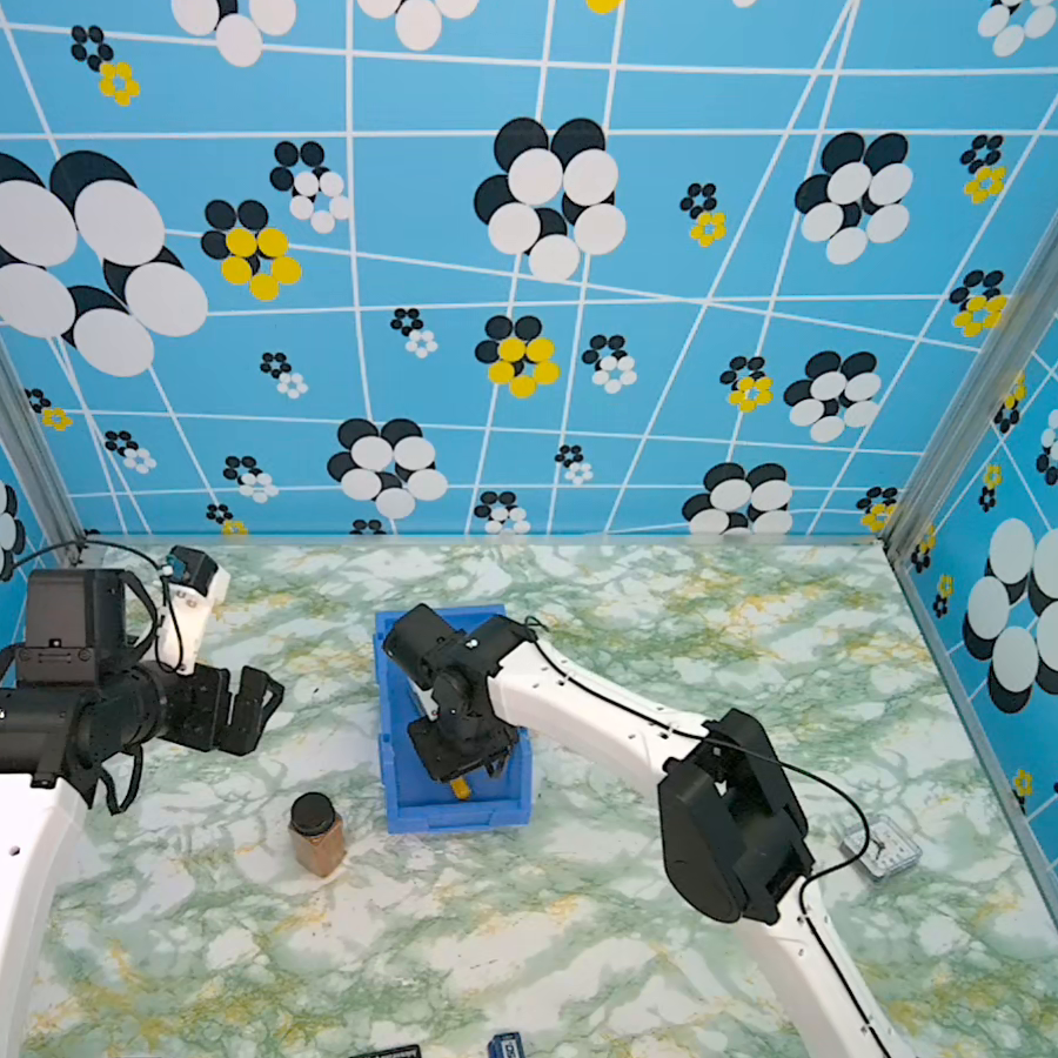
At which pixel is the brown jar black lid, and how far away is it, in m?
(317, 829), 0.849 m
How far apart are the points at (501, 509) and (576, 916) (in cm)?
57.9
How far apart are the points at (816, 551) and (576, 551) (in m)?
0.334
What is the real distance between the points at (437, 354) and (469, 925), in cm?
65.6
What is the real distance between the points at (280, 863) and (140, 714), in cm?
38.4
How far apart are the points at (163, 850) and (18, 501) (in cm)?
52.0
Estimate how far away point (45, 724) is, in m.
0.487
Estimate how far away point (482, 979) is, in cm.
85.2
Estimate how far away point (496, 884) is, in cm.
91.4
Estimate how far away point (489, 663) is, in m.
0.712
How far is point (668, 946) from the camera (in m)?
0.870
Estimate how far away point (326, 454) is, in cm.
117.2
